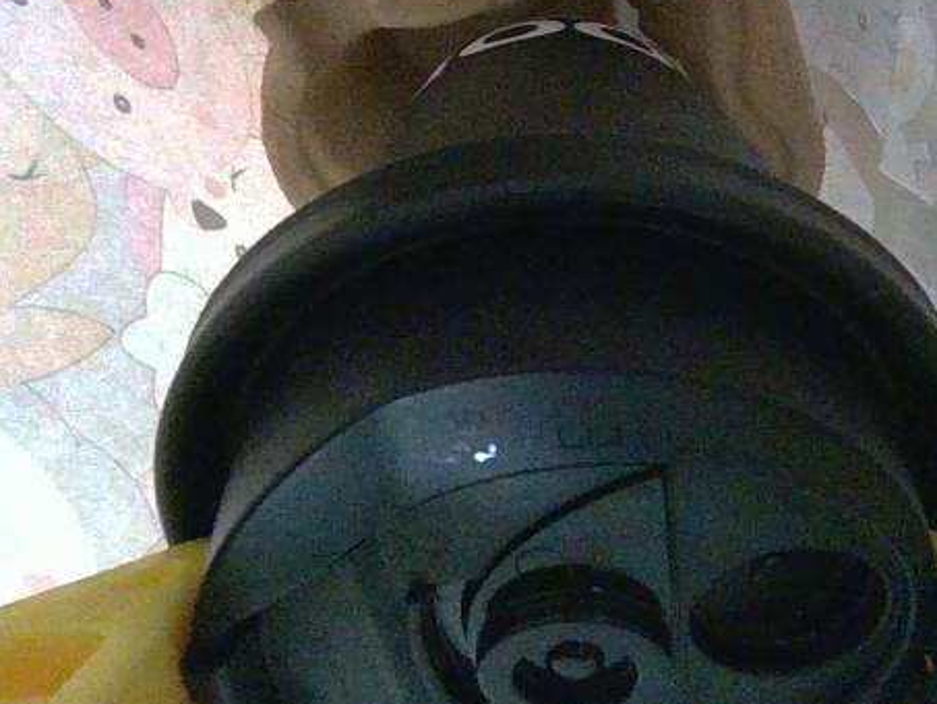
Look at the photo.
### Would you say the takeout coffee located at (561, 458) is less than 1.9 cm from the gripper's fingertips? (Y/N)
N.

